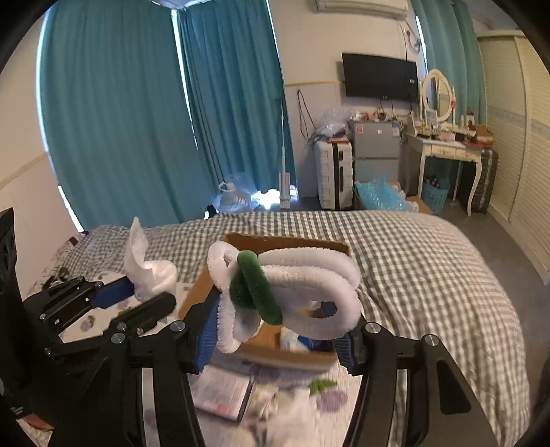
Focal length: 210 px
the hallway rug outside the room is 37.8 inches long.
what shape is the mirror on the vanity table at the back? oval
How far off is the surface at x=143, y=86 from whoever took this picture? Tell me briefly. It's roughly 1056 millimetres from the lens.
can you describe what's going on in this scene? two black robot arms or grippers reach in over a bed with a patterned cover, and there's a white fluffy thing with a green band in the middle. a brown box and some assorted items sit on the bed. behind it are long teal curtains, a wall-mounted tv, a suitcase and a white vanity table.
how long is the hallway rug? 37.8 inches
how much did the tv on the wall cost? can't tell the price of the tv from a photo.
